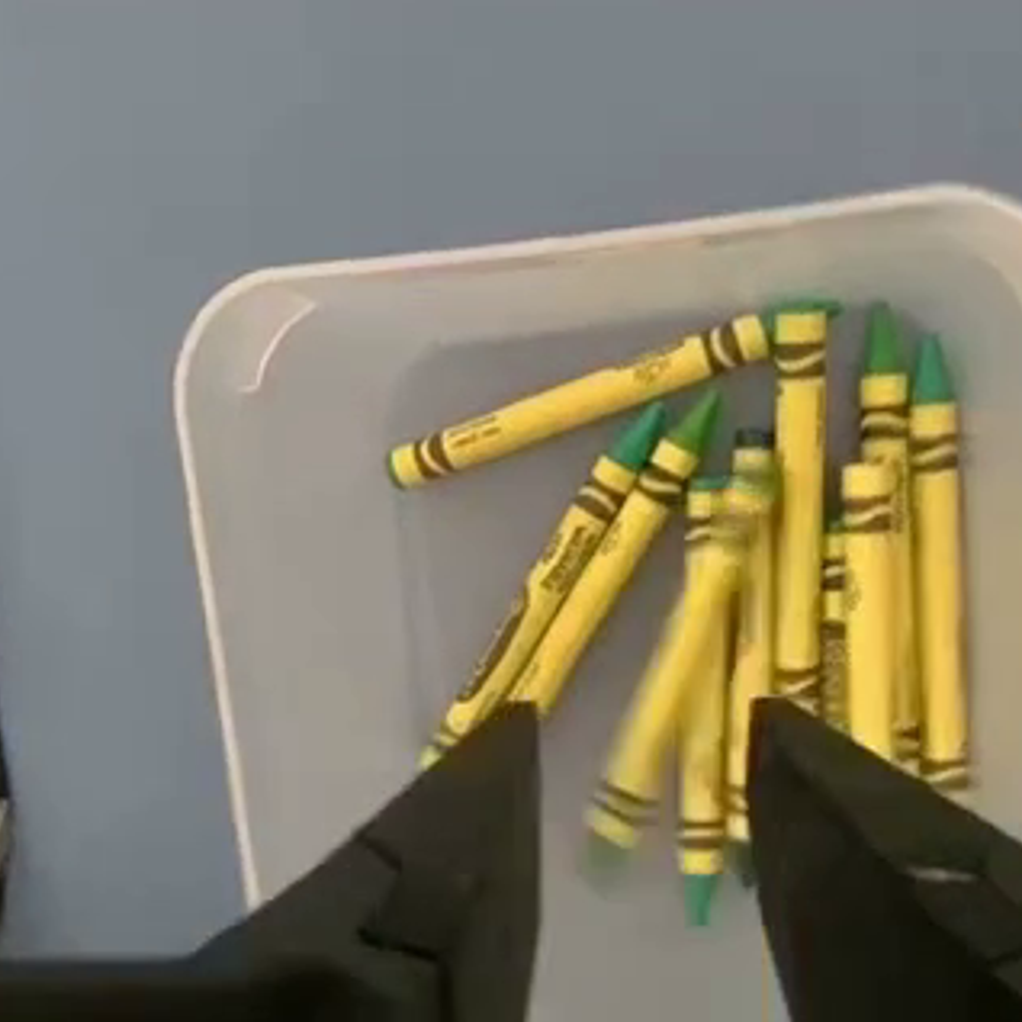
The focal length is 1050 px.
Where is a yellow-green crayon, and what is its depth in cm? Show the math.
Pixel: (673, 367)
Edge pixels: (390, 473), (766, 331)
Span in the image = sqrt((766 - 390)**2 + (473 - 331)**2) = 402 px
Actual span ~ 7.8 cm
Depth = focal length * actual span / span in the image = 1050 * 7.8 / 402 = 20.4 cm
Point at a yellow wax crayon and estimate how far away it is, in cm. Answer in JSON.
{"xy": [866, 480], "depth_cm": 18.9}
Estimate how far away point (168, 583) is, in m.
0.237
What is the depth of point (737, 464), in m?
0.195
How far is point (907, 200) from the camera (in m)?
0.185
